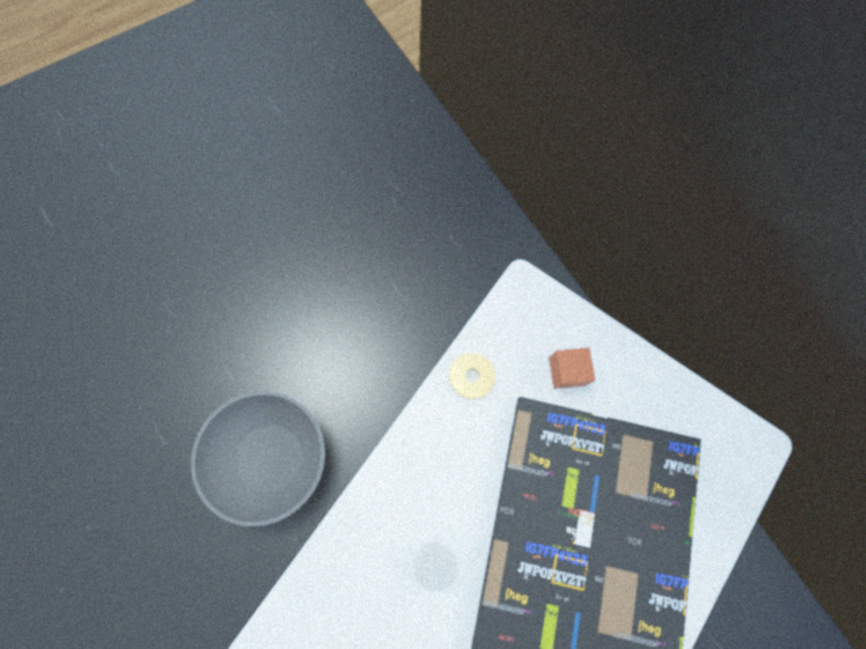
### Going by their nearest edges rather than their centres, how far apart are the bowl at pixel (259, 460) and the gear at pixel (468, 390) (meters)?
0.122 meters

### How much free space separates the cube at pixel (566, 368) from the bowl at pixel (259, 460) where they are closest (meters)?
0.211 meters

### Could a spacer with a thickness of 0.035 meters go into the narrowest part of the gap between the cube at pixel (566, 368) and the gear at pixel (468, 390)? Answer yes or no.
yes

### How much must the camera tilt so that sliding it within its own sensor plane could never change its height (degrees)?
16°

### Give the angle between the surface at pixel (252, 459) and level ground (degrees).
0°

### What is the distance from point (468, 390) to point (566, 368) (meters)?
0.089 meters

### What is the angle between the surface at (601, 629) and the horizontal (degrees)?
0°

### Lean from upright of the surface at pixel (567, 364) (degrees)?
89°

